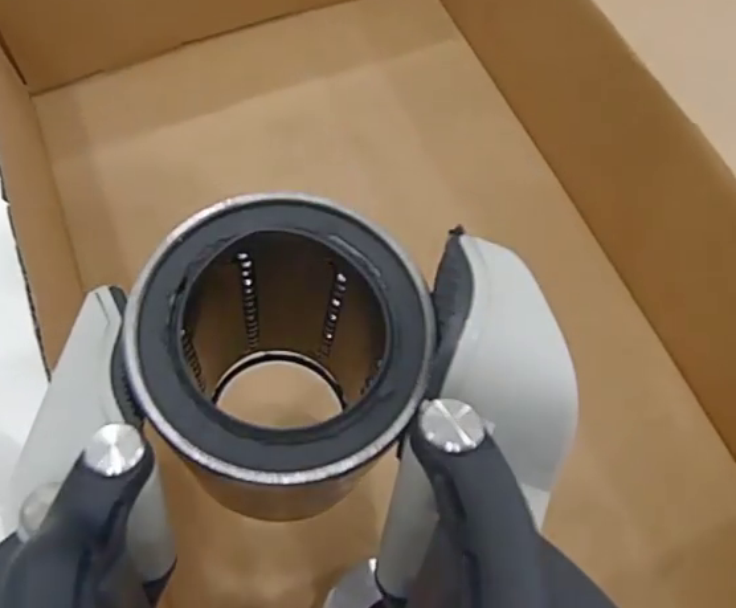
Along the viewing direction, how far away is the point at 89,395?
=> approximately 9.9 centimeters
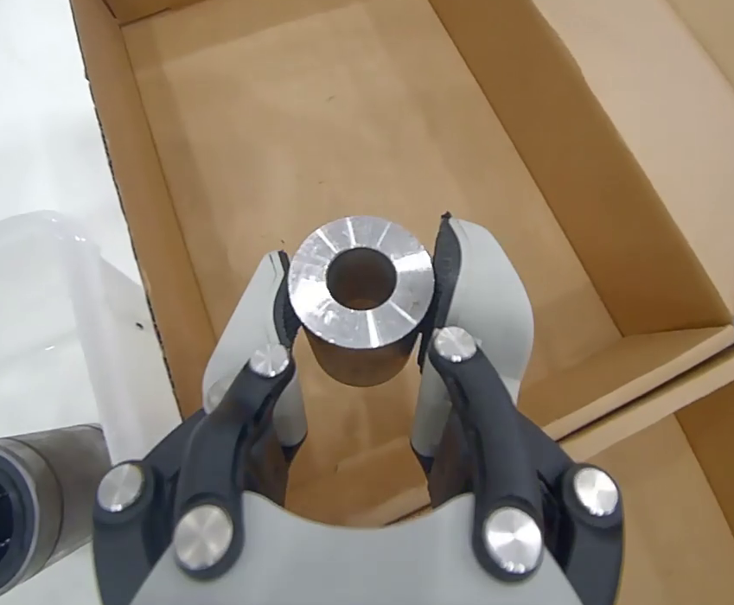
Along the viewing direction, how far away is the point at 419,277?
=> approximately 11.0 centimeters
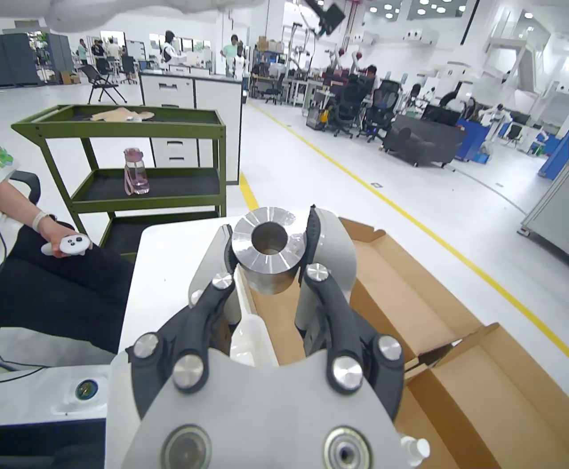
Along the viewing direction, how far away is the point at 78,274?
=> approximately 58.9 centimeters
